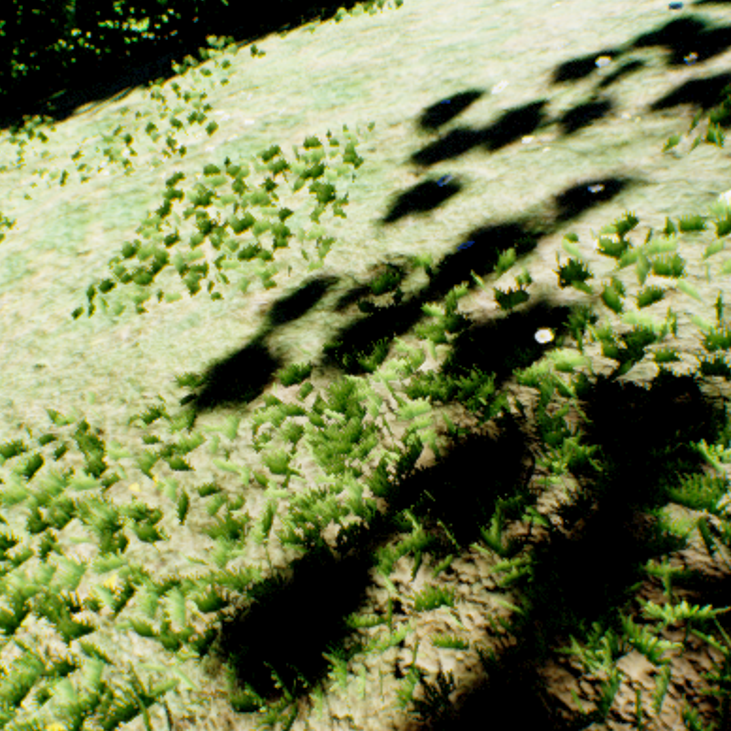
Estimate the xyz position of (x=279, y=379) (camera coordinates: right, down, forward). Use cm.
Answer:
(-34, 6, 236)

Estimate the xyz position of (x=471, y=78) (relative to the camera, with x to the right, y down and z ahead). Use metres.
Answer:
(0.67, -1.81, 3.96)

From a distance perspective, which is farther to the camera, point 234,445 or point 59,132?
point 59,132

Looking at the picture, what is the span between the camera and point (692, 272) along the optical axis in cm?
197

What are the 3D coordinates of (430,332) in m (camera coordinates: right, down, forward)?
(0.23, -0.11, 2.18)

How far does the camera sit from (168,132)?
5.13m

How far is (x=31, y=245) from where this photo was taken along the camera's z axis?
433cm

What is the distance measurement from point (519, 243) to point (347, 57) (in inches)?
143

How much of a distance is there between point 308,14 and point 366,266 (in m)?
5.86

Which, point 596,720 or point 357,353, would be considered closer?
point 596,720

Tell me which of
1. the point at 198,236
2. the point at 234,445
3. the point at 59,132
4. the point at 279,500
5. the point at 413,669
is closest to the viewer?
the point at 413,669

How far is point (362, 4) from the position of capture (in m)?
6.74

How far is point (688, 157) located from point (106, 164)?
4.78 m

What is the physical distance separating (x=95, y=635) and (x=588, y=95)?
130 inches

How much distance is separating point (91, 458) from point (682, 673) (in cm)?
205

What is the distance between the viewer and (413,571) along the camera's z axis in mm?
1489

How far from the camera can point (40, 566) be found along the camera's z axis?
1.89m

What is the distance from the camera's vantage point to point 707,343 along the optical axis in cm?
167

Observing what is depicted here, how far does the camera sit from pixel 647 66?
3245 millimetres

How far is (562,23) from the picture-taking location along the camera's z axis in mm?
4185

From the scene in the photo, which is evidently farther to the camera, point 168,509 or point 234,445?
point 234,445

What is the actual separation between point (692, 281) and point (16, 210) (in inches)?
223

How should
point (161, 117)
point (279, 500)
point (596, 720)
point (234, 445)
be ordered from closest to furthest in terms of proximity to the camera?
point (596, 720)
point (279, 500)
point (234, 445)
point (161, 117)
